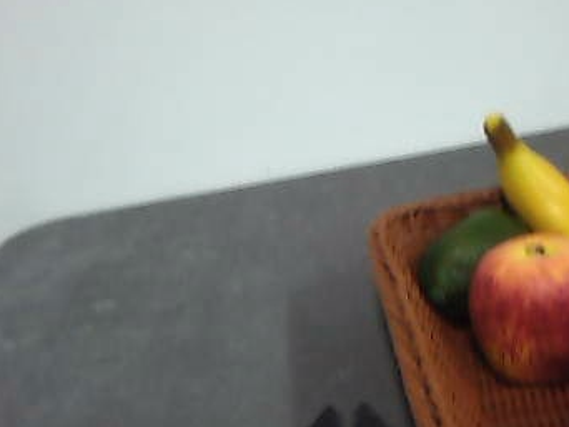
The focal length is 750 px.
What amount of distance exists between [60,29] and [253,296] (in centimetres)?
31.6

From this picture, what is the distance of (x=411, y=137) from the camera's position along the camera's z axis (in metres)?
0.74

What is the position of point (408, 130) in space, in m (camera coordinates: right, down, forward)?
(0.122, -0.082, 0.739)

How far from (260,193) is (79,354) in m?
0.27

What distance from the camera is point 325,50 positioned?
704 millimetres

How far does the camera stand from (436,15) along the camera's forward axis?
0.70 m

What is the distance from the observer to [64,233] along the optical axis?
2.360 feet

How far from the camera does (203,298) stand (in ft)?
1.78

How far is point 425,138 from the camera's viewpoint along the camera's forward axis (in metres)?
0.74

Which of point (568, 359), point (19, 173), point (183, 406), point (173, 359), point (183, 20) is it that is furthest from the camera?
point (19, 173)

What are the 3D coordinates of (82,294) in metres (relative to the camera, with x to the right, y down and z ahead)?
(-0.153, 0.062, 0.588)

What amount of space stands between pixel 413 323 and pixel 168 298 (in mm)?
252

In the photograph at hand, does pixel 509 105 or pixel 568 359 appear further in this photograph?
pixel 509 105

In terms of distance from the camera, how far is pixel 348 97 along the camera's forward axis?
0.72 m

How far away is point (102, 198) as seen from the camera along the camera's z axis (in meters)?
0.75

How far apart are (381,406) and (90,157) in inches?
17.36

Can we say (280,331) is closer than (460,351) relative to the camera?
No
